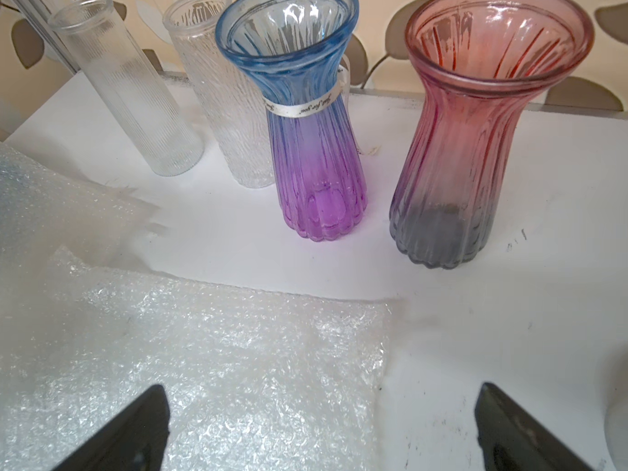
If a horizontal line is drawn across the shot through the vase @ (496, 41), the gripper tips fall below it.
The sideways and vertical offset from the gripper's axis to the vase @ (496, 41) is 0.122 metres to the right and 0.102 metres up.
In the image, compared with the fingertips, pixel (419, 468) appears lower.
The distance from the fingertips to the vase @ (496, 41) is 0.239 metres.
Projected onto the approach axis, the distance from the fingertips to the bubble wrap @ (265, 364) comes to 0.155 metres.
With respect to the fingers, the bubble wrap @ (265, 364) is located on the left.
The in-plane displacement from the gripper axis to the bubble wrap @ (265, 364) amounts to 0.050 metres to the left and 0.161 metres down.
